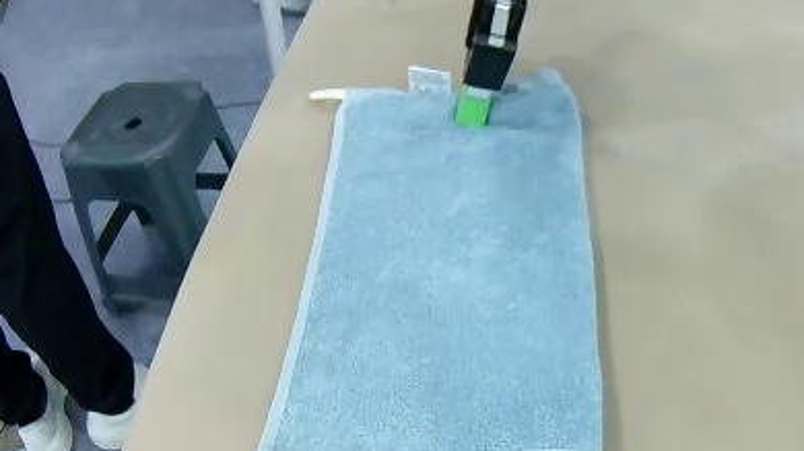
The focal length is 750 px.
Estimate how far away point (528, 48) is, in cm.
61.9
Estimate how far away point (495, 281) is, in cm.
45.6
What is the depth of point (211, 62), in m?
2.123
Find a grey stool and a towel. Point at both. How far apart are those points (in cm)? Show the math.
Grey stool: at (132, 157), depth ≈ 120.9 cm
Towel: at (440, 384), depth ≈ 41.1 cm
Offset in the image plane ≈ 72.1 cm
Depth offset = 120.9 - 41.1 = 79.8 cm
Distance = √(offset in the image plane² + depth offset²) = √(72.1² + 79.8²) = 107.5 cm
